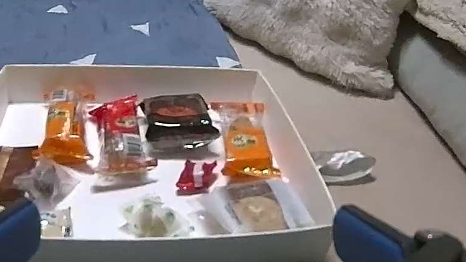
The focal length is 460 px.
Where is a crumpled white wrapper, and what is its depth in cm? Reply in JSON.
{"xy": [342, 163], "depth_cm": 51.0}
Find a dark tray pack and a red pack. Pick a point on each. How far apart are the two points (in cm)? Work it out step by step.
Dark tray pack: pixel (178, 125), depth ~ 47.3 cm
Red pack: pixel (122, 139), depth ~ 44.1 cm
Gap across the image ~ 5.6 cm
Depth gap = 47.3 - 44.1 = 3.2 cm
Total distance = sqrt(gap across the image**2 + depth gap**2) = sqrt(5.6**2 + 3.2**2) = 6.4 cm
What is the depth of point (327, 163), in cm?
51.0
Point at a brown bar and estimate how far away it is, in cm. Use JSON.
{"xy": [0, 176], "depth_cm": 40.1}
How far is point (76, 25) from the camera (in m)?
0.713
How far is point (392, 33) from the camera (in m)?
0.654
